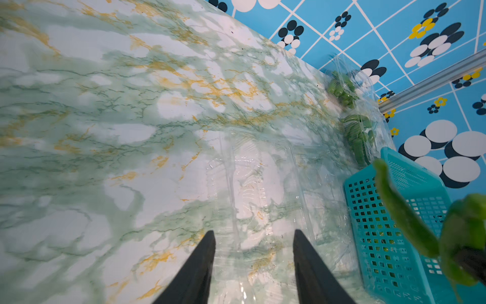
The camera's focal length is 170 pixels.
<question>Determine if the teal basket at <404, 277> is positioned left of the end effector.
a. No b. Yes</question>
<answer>a.</answer>
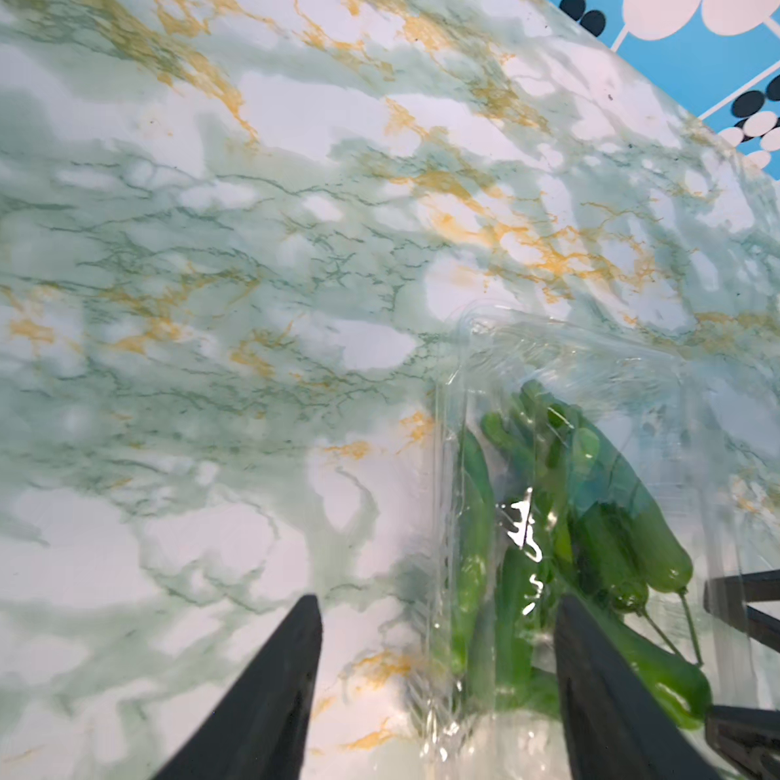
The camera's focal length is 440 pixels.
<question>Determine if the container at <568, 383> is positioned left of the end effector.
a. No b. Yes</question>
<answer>a.</answer>
